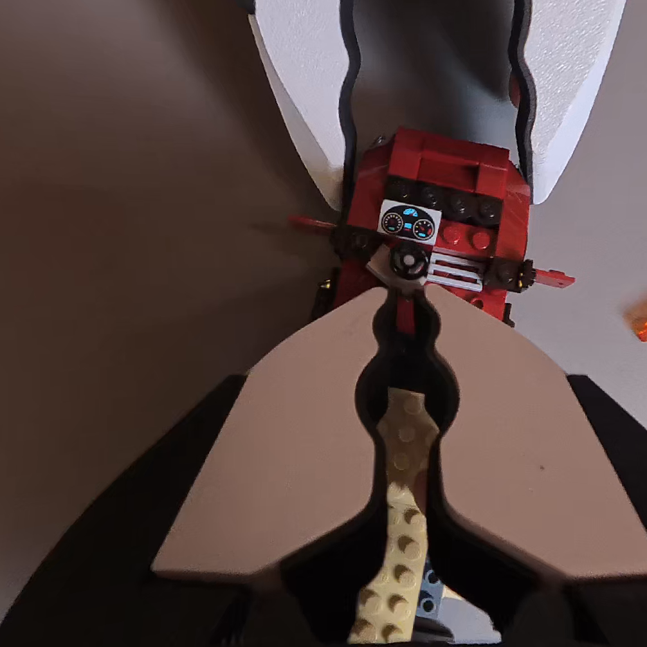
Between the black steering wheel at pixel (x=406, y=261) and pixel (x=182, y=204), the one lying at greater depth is pixel (x=182, y=204).
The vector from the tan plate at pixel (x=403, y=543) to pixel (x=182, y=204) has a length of 13.0cm.
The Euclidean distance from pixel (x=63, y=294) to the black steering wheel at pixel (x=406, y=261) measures 11.7cm.
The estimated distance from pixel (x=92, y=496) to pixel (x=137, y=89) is 13.6cm.
